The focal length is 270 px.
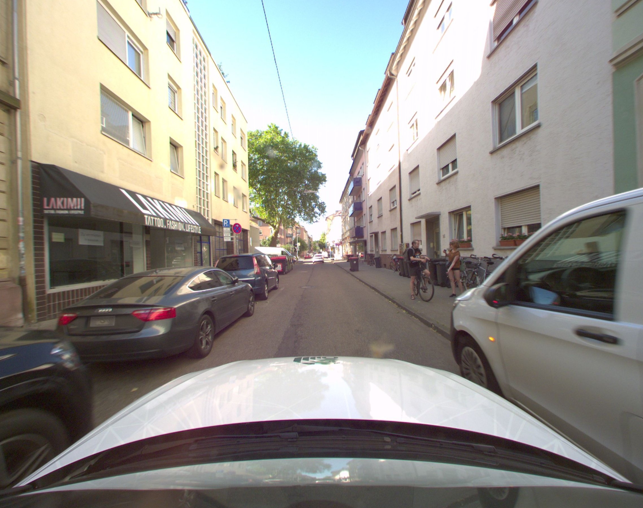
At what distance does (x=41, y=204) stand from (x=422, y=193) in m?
13.5

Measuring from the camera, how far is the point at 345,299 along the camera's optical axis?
8897 mm

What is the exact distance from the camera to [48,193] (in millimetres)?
6104

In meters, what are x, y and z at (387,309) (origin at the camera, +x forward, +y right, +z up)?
(7.47, 1.77, -1.46)

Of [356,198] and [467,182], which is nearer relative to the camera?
[467,182]

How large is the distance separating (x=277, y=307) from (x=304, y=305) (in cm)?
85

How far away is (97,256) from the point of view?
13.1m

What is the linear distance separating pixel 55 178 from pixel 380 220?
1972 cm

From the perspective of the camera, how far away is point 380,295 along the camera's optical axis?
9957mm

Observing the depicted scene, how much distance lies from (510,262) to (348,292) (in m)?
8.47

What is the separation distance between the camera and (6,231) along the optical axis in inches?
211

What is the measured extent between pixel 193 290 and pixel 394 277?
11745mm

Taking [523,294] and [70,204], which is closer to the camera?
[523,294]

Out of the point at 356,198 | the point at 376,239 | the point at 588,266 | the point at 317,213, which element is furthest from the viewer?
the point at 317,213

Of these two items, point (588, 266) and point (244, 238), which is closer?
point (588, 266)

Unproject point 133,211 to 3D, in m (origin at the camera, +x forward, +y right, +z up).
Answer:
(7.69, -5.43, 1.21)

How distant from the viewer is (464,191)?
31.7 ft

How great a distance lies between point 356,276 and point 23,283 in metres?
14.4

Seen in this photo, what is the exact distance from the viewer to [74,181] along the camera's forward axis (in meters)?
6.26

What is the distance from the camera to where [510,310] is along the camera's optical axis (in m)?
2.20

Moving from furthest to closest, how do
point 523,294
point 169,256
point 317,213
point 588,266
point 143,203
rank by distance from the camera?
point 317,213 > point 169,256 > point 143,203 > point 523,294 > point 588,266

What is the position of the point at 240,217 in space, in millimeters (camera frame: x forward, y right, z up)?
(22355, -6735, 3017)

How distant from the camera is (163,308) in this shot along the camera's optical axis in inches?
140
